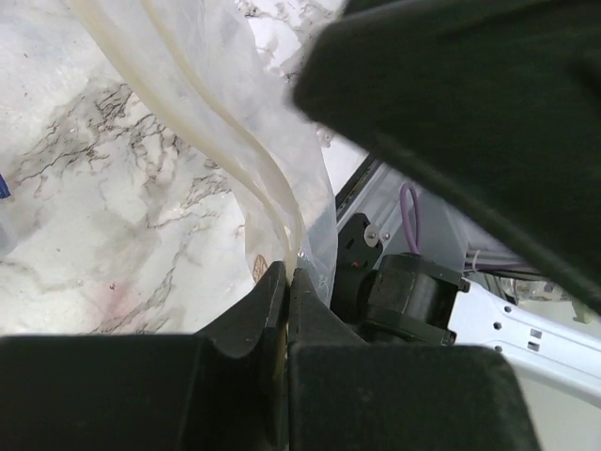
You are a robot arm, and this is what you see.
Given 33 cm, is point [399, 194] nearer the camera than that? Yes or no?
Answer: no
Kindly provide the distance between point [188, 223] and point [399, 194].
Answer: 31.2 cm
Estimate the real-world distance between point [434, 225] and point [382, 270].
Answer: 28.7 cm
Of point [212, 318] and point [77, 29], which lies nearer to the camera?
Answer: point [77, 29]
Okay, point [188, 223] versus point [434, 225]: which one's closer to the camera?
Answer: point [188, 223]
